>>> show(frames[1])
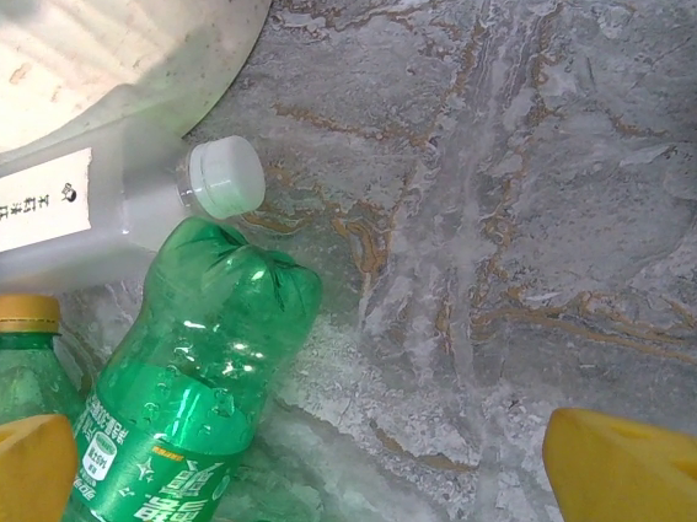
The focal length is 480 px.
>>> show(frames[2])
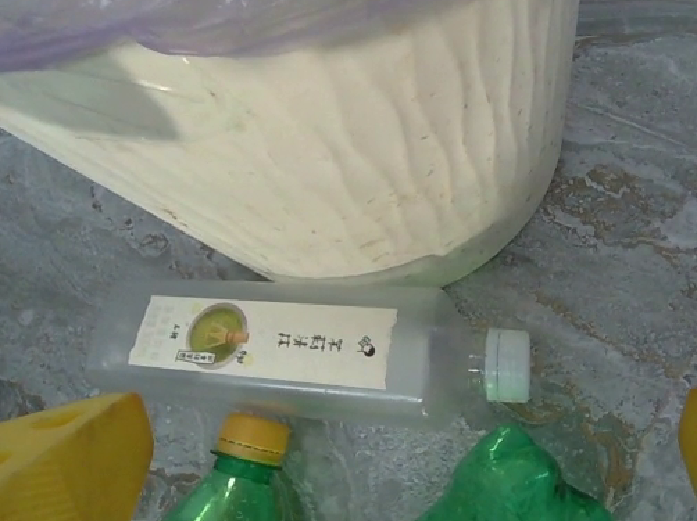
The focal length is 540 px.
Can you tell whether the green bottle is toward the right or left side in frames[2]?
right
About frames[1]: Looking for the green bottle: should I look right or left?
left
